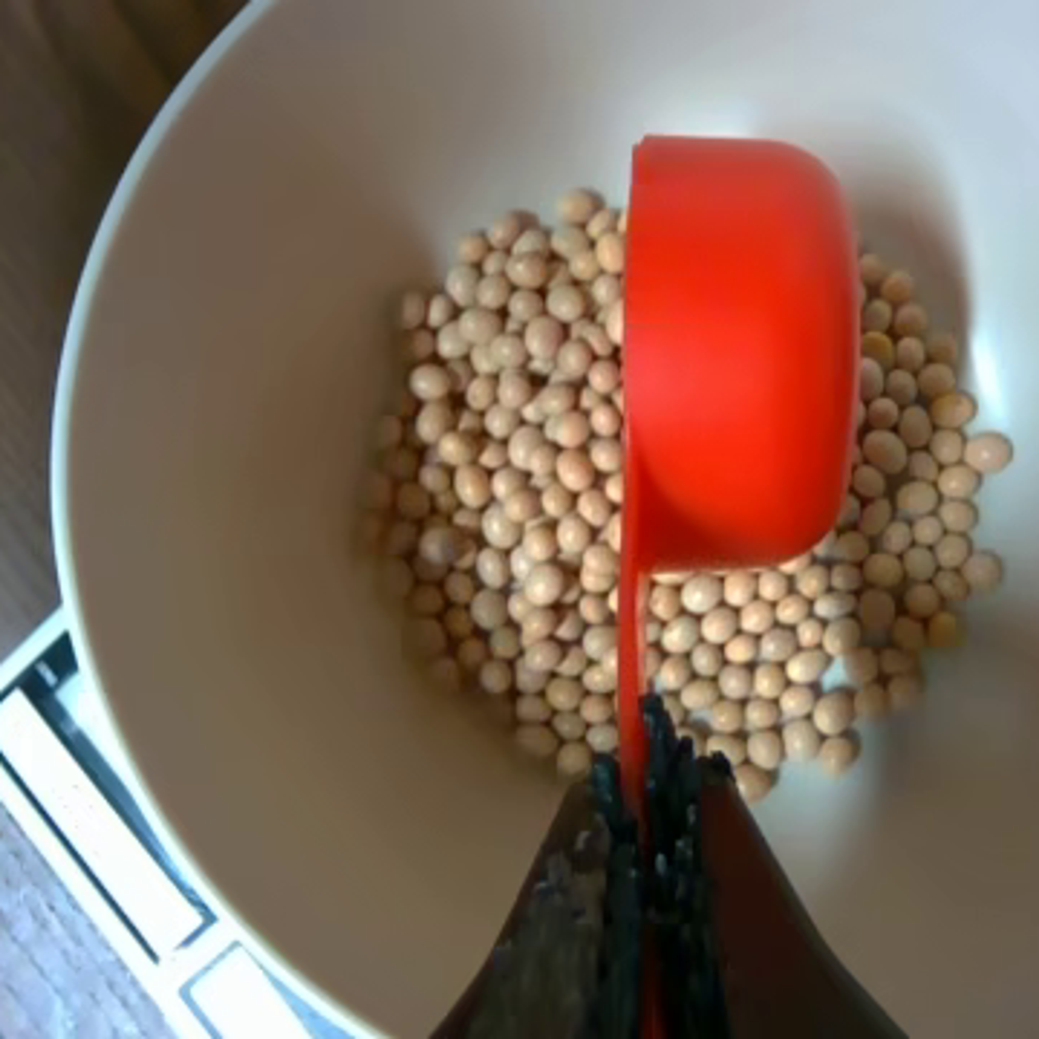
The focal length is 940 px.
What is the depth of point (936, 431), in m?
0.176
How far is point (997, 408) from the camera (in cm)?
17.5
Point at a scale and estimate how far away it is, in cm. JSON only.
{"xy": [44, 751], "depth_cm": 20.0}
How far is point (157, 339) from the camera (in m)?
0.128
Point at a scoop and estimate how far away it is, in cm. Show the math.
Location: (737, 359)
Opposite edges: (624, 470), (843, 477)
Apparent span = √((843 - 624)² + (477 - 470)²) = 219 px
Physical span ≈ 2.8 cm
Distance = focal length · physical span / apparent span = 940 · 2.8 / 219 = 12.0 cm
